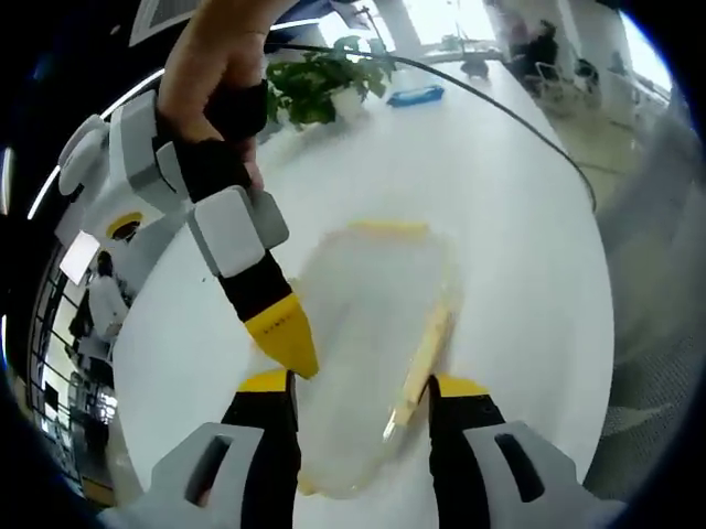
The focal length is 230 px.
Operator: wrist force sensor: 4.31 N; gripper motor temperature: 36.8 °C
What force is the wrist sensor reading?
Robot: 4.31 N
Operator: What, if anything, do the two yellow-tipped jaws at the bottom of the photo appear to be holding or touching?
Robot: They seem to be at the sides of a clear, see-through item with yellowish edges.
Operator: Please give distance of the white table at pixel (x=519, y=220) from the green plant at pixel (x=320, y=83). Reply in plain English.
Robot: The white table at pixel (x=519, y=220) and the green plant at pixel (x=320, y=83) sit about 55.5 cm from each other.
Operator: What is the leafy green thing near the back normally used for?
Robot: decoration
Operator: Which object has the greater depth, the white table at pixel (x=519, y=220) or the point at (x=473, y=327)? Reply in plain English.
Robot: Comparing the white table at pixel (x=519, y=220) with the point at (x=473, y=327), the object at greater depth is the white table at pixel (x=519, y=220).
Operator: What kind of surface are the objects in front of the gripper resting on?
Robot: a smooth white tabletop
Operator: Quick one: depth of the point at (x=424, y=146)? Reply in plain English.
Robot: The point at (x=424, y=146) appears at a camera distance of 36.5 cm.
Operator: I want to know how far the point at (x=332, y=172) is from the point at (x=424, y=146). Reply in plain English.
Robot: The 3D distance between the point at (x=332, y=172) and the point at (x=424, y=146) comes to 17.9 cm.
